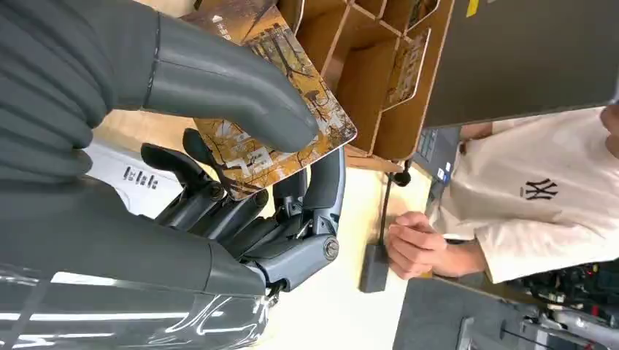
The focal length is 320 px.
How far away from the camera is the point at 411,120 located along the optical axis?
251mm

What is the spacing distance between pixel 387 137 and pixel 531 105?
13.7 centimetres

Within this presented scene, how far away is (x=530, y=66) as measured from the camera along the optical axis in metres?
0.29

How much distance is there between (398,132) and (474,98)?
13.2 centimetres

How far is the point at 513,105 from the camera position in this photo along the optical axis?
11.49 inches

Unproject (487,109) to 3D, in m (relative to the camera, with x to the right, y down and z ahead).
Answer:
(0.177, -0.068, 0.313)

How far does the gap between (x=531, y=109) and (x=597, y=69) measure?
4.9 cm

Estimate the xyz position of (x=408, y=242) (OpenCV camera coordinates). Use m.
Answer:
(0.142, 0.094, 0.455)

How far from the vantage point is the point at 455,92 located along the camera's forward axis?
0.35 m

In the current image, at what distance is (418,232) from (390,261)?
0.221 ft

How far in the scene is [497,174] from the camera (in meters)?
0.75

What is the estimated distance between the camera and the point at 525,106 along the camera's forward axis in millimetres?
282

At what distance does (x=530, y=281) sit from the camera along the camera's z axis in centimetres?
155.9

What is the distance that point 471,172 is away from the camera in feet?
2.60

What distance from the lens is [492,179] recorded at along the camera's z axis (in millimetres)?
754

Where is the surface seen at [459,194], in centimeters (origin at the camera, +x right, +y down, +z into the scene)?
(38.4, 4.4, 81.0)
